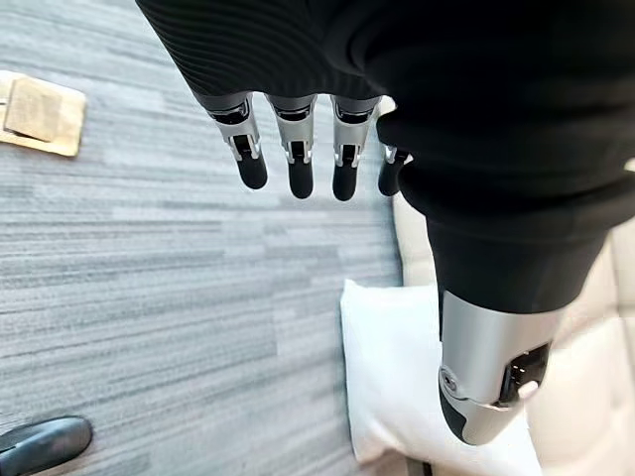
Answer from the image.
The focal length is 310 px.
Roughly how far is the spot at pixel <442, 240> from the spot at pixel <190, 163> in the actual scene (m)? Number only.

0.665

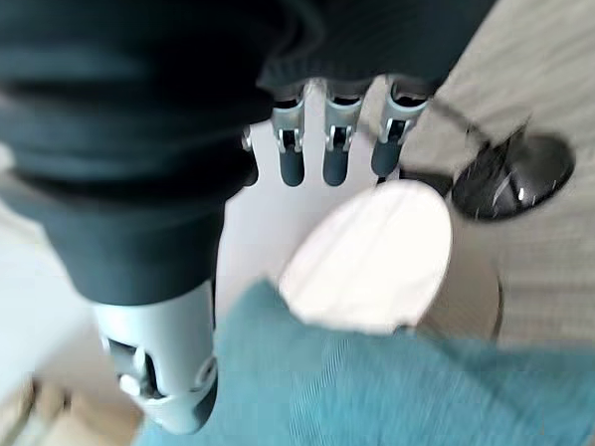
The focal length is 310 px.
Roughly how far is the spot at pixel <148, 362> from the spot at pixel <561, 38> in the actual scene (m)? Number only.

1.601

